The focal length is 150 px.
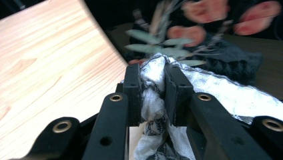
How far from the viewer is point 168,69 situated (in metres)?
0.10

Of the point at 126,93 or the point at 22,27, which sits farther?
the point at 22,27

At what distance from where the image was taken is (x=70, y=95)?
0.16 metres

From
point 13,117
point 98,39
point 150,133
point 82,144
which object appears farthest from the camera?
point 98,39

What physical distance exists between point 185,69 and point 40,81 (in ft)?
0.58

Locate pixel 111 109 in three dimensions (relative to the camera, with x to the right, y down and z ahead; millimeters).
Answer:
(-13, 13, 64)

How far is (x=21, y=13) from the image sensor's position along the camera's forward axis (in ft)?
0.98

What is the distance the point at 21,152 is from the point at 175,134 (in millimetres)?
144

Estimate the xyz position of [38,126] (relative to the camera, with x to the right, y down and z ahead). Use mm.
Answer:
(-105, 47, 147)

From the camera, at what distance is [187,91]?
0.07 meters

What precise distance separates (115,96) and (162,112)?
3.4 cm

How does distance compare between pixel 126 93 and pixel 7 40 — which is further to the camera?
pixel 7 40

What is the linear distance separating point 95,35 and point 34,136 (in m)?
0.15

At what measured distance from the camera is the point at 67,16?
26.6 cm

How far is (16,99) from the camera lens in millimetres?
171

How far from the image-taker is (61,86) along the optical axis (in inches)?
6.79

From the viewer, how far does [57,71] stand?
18.7 cm
